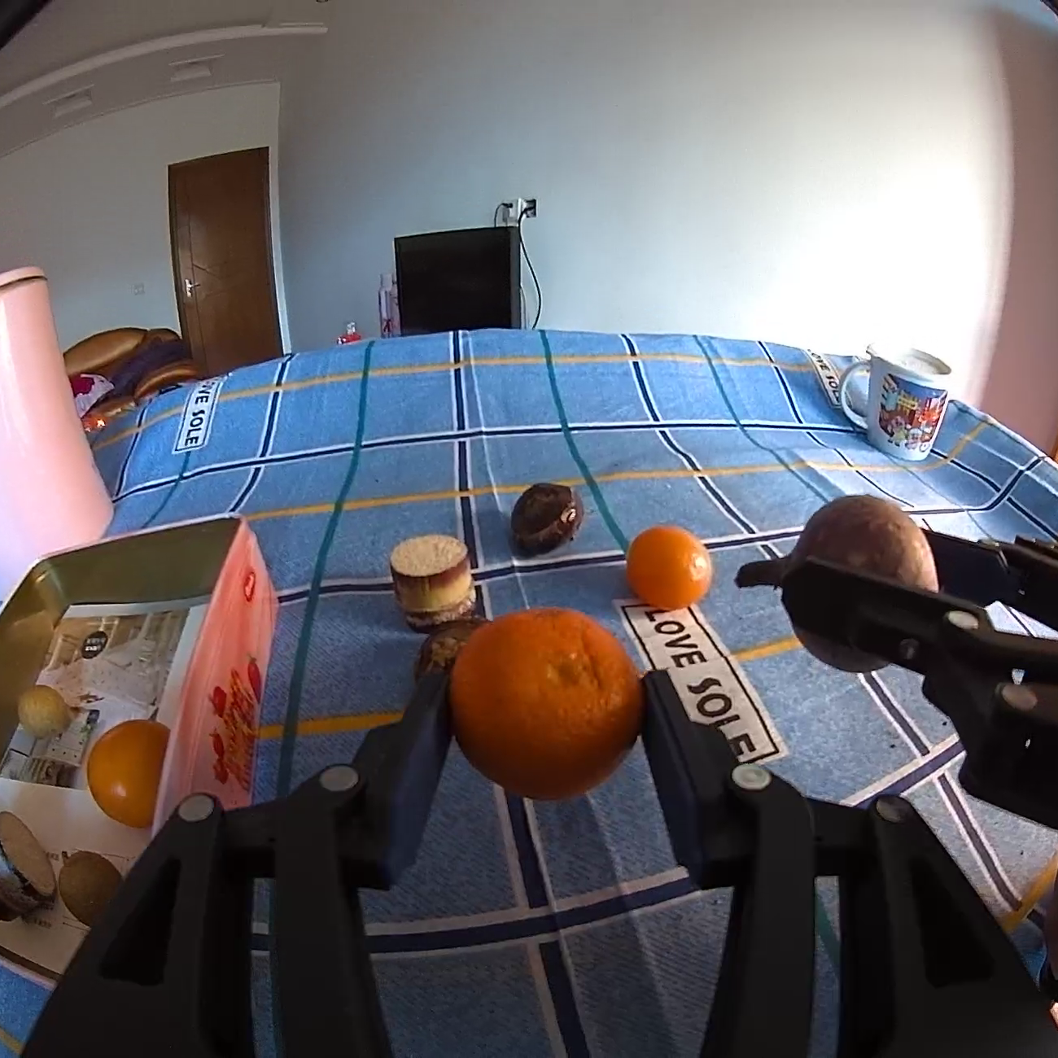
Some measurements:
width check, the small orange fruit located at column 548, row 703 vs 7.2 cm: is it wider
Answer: no
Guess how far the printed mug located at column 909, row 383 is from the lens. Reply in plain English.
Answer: Somewhere near 34.1 cm.
